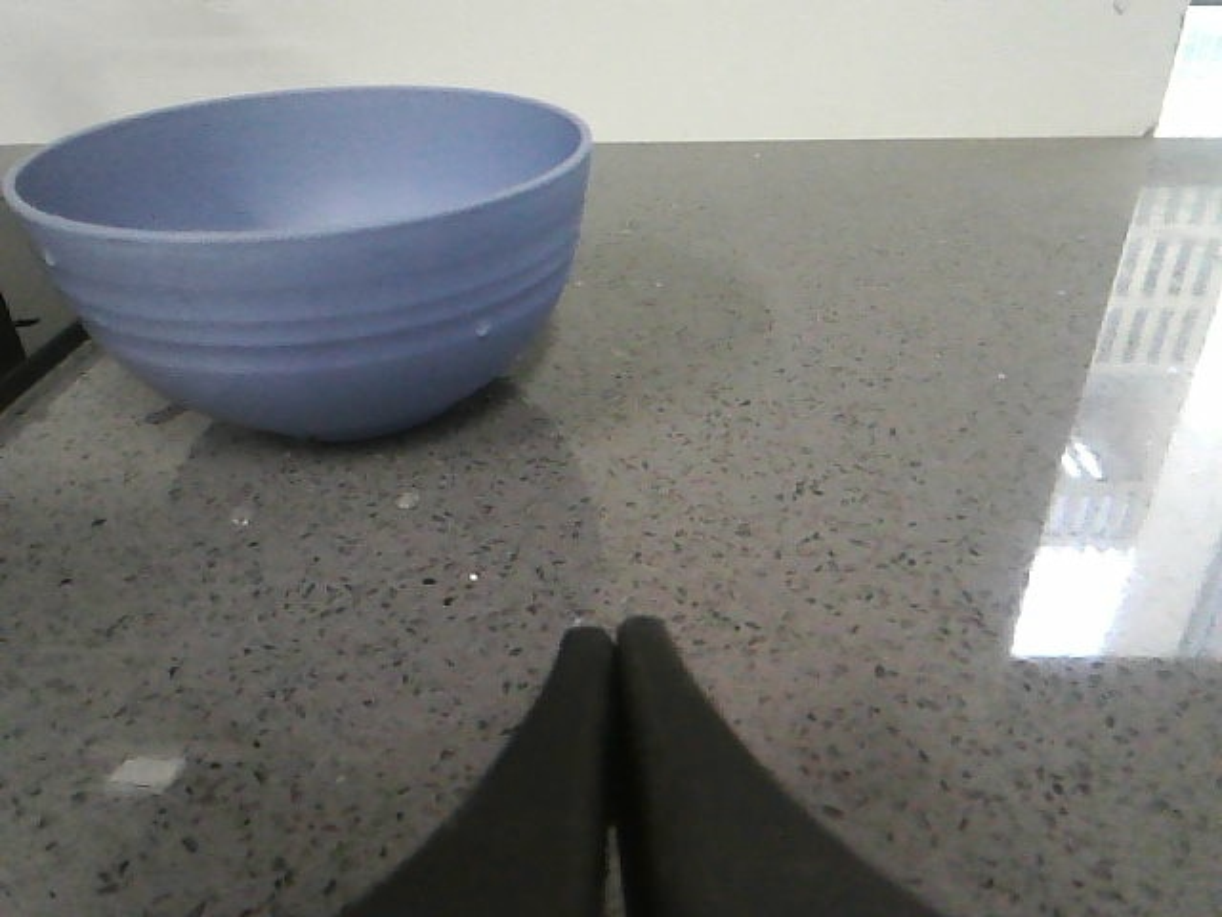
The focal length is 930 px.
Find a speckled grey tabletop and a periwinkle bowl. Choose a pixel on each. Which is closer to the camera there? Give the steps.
Speckled grey tabletop: pixel (841, 421), depth ~ 27.2 cm
Periwinkle bowl: pixel (308, 258), depth ~ 19.5 cm
Depths: 19.5 < 27.2
Closer: periwinkle bowl
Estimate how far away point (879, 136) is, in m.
0.54
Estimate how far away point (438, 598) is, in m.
0.21
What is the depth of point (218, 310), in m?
0.20
